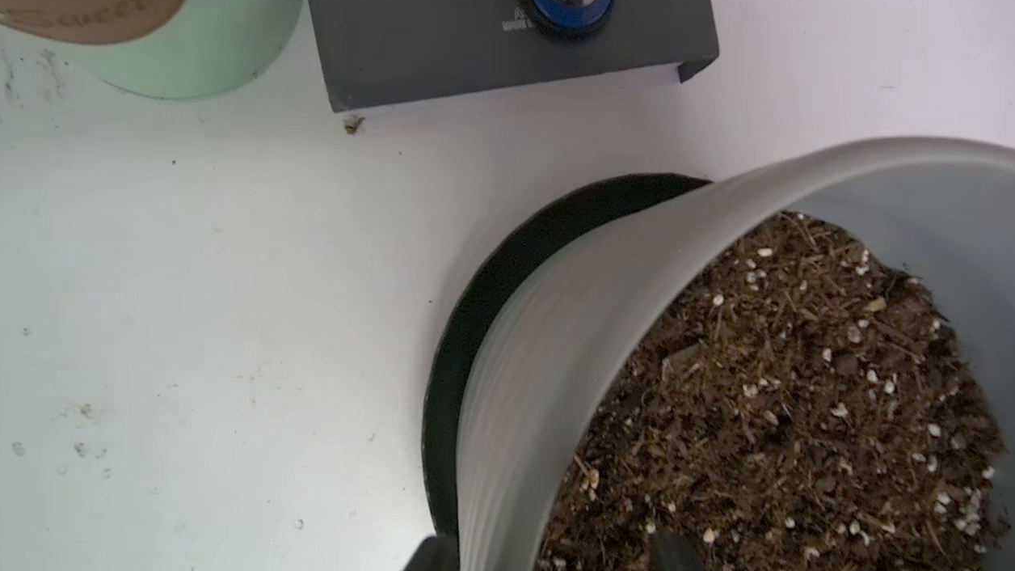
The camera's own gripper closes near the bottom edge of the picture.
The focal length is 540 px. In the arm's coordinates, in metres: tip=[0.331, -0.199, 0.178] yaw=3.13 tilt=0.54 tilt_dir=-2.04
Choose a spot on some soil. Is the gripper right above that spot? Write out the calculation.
Soil: pixel (795, 433)
Spot straight below the gripper: (468, 369)
Error right in the image ≈ 0.099 m
Error up in the image ≈ -0.006 m
Image right, in the arm's axes = (cos(yaw), sin(yaw)) = (cos(3.13), sin(3.13)) = (-1.000, 0.012)
Image up, in the arm's axes = (-sin(yaw), cos(yaw)) = (-0.012, -1.000)
Move = error right × image right + error up × image up = 0.099 × (-1.000, 0.012) + (-0.006) × (-0.012, -1.000) = (-0.099, 0.007) m
Target = tip + move = (0.331, -0.199) + (-0.099, 0.007) = (0.232, -0.192) m
Distance to move = √((-0.099)² + 0.007²) = 0.099 m
Lined up (within 0.02 m)? 0.099 ≥ 0.02, so no
